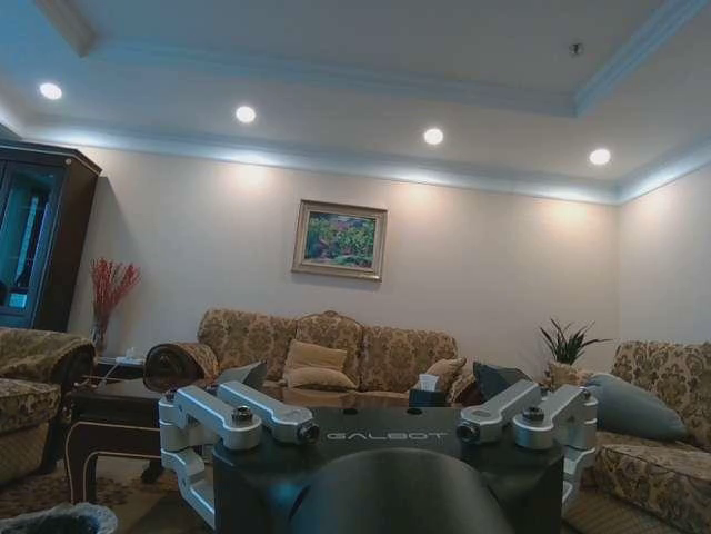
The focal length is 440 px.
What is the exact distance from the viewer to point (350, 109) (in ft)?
11.070

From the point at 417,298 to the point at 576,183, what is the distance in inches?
75.93

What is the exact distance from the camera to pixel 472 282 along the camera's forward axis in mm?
3953

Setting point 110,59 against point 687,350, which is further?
point 110,59

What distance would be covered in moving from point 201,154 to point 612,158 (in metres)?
3.625

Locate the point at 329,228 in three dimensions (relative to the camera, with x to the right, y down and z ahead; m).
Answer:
(-0.197, -0.396, 3.930)

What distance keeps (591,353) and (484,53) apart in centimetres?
273.3

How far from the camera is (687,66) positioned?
254.0 cm

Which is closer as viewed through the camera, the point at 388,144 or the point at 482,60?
the point at 482,60

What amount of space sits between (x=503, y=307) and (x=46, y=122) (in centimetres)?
447.1

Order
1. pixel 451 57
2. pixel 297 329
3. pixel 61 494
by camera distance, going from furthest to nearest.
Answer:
1. pixel 297 329
2. pixel 451 57
3. pixel 61 494

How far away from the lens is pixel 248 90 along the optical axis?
3245 mm

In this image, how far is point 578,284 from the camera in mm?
4024

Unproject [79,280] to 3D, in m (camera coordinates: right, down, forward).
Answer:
(-2.330, 0.067, 3.709)

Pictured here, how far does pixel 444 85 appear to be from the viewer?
120.86 inches

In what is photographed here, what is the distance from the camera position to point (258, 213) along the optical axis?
12.881 feet

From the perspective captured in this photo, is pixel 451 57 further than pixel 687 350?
Yes

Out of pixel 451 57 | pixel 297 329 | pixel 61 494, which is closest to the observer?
pixel 61 494

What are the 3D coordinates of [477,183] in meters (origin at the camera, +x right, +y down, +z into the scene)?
(1.182, -0.845, 4.102)

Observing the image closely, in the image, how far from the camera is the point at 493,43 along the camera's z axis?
2646mm

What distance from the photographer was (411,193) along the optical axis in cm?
406.3

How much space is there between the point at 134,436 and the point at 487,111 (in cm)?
301.5

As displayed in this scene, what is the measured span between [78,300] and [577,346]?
4.173 m
